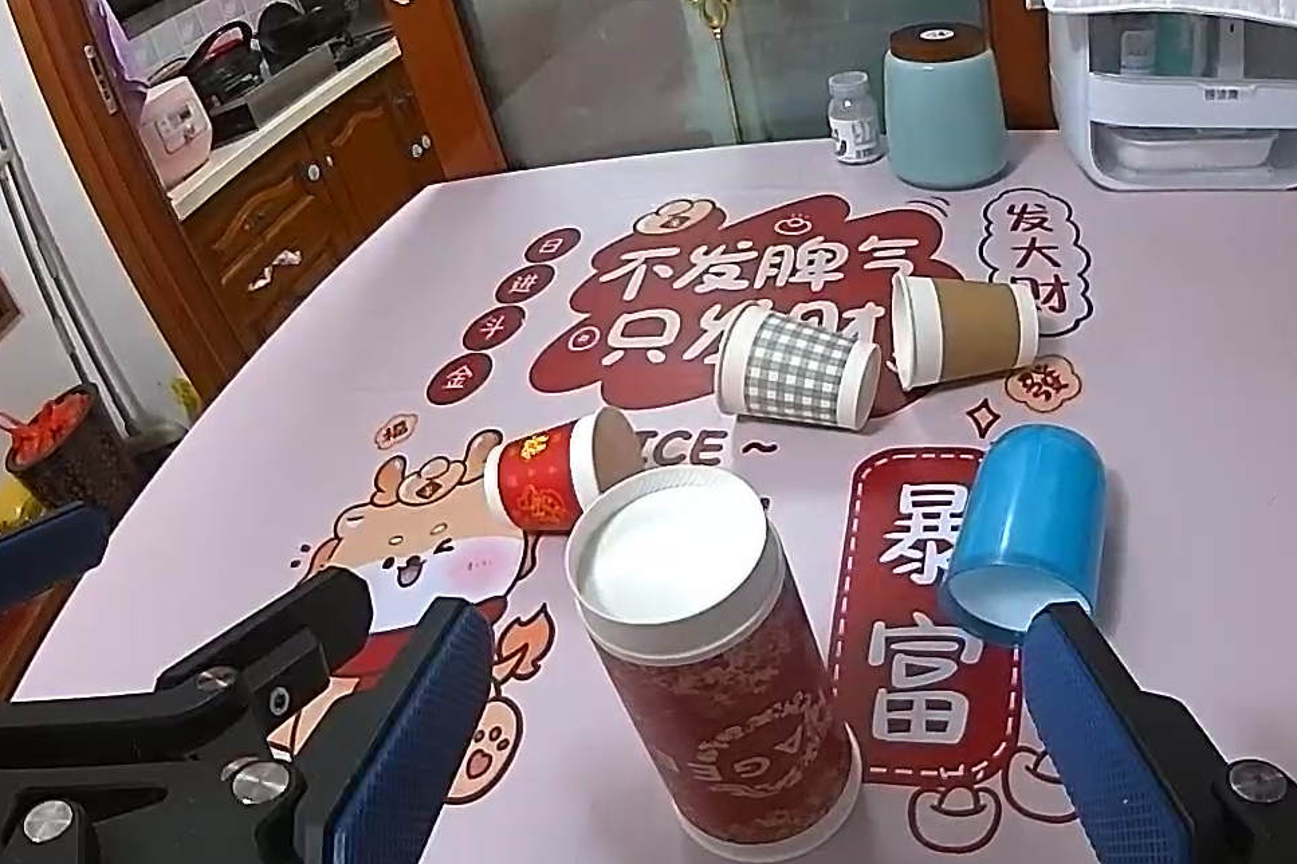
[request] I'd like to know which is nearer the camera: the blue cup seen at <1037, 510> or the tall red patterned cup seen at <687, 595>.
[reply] the tall red patterned cup
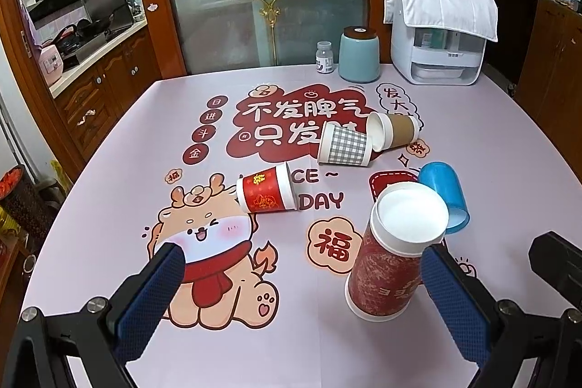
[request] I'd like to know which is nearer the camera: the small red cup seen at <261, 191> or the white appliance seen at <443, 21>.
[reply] the small red cup
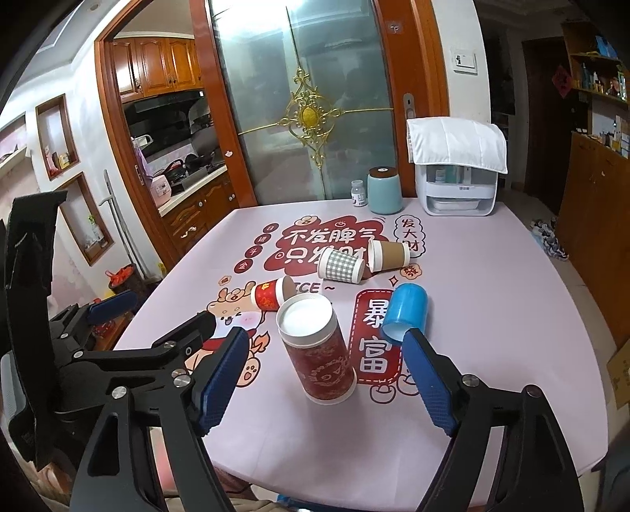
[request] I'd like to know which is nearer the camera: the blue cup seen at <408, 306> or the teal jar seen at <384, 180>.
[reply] the blue cup
